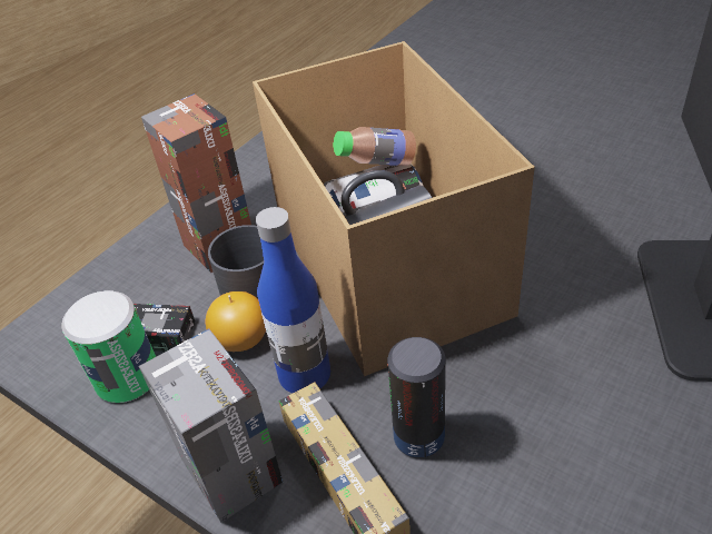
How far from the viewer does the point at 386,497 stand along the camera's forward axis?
0.672 meters

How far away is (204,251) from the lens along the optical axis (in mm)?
937

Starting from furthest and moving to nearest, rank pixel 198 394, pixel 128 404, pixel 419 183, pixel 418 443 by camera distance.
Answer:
pixel 419 183, pixel 128 404, pixel 418 443, pixel 198 394

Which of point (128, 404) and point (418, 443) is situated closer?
point (418, 443)

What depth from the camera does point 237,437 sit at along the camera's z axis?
25.57 inches

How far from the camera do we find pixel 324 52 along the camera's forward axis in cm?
286.4

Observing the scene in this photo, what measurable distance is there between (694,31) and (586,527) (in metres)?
1.026

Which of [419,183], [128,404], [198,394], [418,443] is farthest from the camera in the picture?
[419,183]

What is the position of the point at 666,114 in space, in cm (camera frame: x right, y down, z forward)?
(49.4, -24.3, 114.4)

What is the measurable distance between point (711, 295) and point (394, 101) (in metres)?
0.458

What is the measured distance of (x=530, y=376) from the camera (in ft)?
2.632

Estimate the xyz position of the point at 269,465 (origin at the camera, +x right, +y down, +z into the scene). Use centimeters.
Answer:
(-8.3, 19.1, 70.4)

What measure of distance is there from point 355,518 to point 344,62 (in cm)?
53.7

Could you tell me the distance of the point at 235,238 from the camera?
36.00 inches

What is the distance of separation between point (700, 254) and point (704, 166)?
111 millimetres

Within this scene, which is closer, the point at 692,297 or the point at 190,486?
the point at 190,486

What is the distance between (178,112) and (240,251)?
0.186 metres

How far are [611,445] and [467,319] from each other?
8.02 inches

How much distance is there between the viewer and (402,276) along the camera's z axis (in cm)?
74.0

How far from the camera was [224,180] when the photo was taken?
0.896m

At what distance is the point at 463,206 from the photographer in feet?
2.329

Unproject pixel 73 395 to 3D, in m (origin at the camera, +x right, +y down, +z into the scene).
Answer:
(-0.318, 0.145, 0.836)

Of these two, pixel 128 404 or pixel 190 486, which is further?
pixel 128 404
